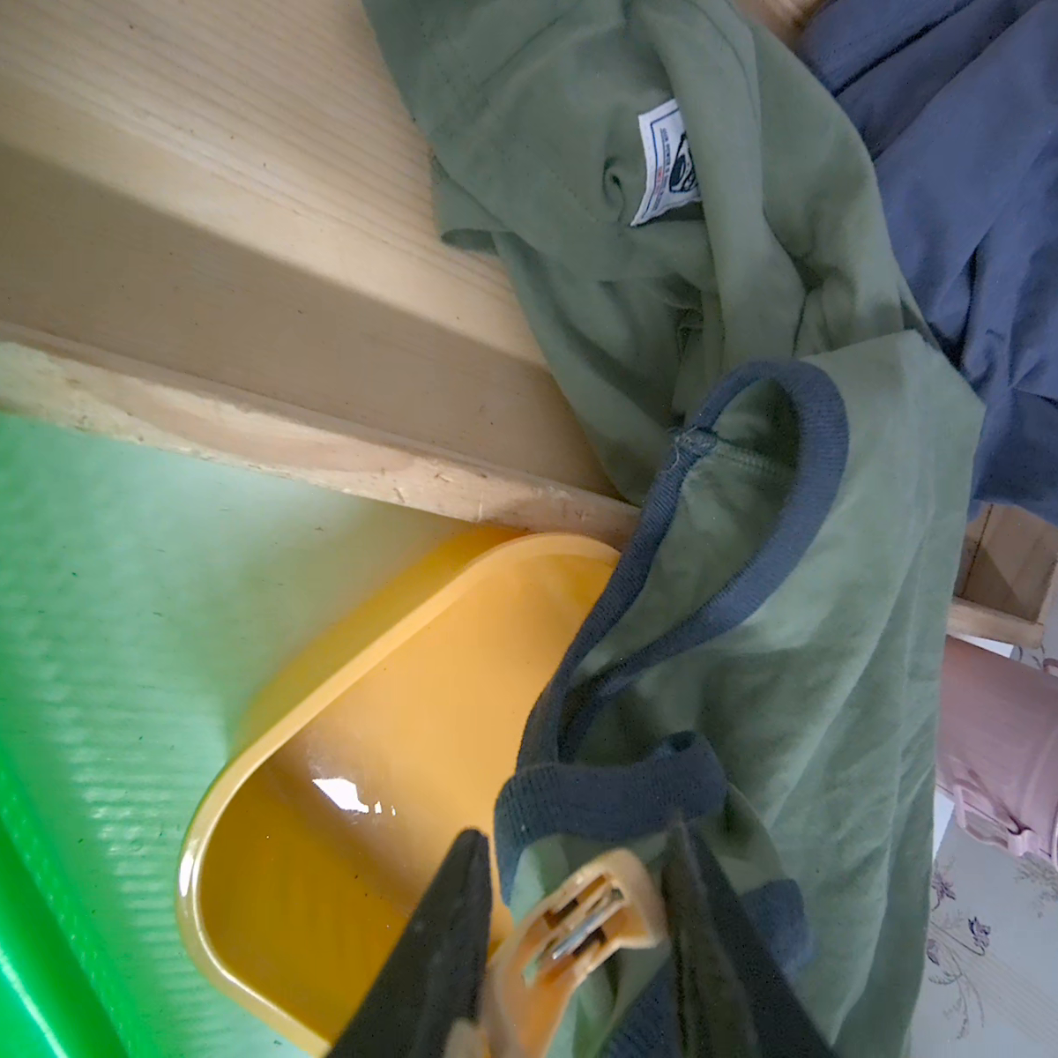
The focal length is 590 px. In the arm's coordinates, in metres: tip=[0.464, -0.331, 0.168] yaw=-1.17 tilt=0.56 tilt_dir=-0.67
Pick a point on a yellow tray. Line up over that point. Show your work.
Yellow tray: at (381, 733)
Going straight down, the gripper lands at: (581, 858)
Offset right in the picture ≈ -0.006 m
Offset up in the picture ≈ -0.056 m (measured parallel to the ground, though from here the point appears above the landing spot)
Picture right, in the arm's axes = (cos(yaw), sin(yaw)) = (cos(-1.17), sin(-1.17)) = (0.390, -0.921)
Picture up, in the arm's axes = (-sin(yaw), cos(yaw)) = (0.921, 0.390)
Move = offset right × picture right + offset up × picture up = -0.006 × (0.390, -0.921) + (-0.056) × (0.921, 0.390) = (-0.054, -0.016) m
Goal = tip + move = (0.464, -0.331) + (-0.054, -0.016) = (0.410, -0.347) m
Distance to move = √((-0.054)² + (-0.016)²) = 0.056 m
Lined up to begin with (within 0.02 m)? 0.056 ≥ 0.02, so no
